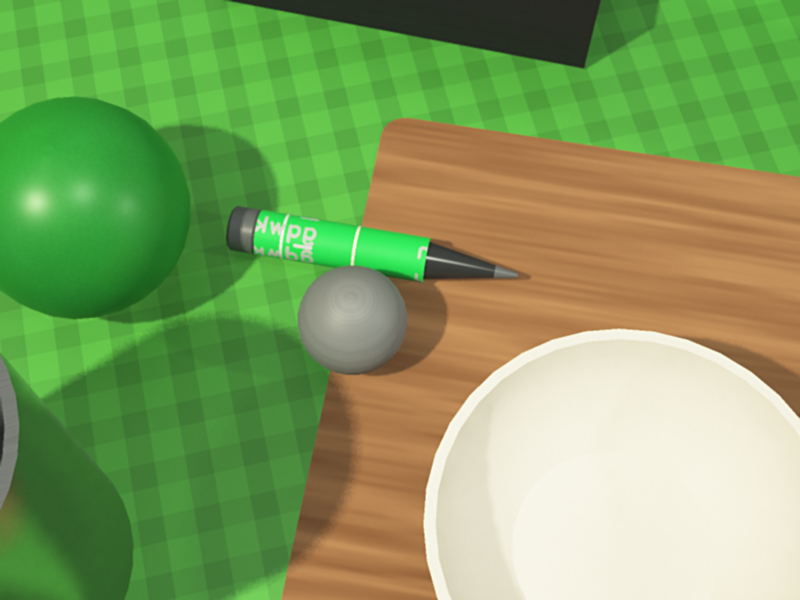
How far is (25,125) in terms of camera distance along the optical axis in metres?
0.328

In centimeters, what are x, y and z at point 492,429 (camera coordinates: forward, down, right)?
(33.6, 3.7, 2.7)

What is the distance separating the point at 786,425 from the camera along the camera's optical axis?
0.322 metres

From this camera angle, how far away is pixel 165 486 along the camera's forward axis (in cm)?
35.2

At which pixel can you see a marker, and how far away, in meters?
[351,247], 0.368 meters

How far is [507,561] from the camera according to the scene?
13.25 inches

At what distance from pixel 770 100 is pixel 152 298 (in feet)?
0.732

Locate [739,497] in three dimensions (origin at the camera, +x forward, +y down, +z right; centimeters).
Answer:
(33.8, 5.7, 9.9)

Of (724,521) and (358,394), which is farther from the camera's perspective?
(358,394)

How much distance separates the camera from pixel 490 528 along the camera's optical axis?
1.105ft

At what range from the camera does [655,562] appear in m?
0.338

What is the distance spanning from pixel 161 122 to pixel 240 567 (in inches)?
6.20

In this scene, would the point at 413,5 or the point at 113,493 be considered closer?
the point at 113,493

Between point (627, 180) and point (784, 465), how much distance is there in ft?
0.374

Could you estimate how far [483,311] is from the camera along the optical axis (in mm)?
374

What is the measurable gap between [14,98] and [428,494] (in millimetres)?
211

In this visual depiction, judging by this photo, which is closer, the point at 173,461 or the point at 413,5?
the point at 173,461

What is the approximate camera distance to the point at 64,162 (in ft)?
1.053
